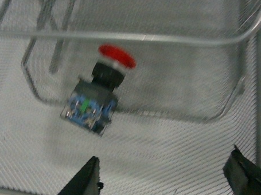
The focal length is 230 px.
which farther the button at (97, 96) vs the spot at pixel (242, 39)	The button at (97, 96)
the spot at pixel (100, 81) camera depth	21.6 cm
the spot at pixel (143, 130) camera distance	29.8 cm
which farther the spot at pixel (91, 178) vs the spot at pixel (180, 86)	The spot at pixel (180, 86)
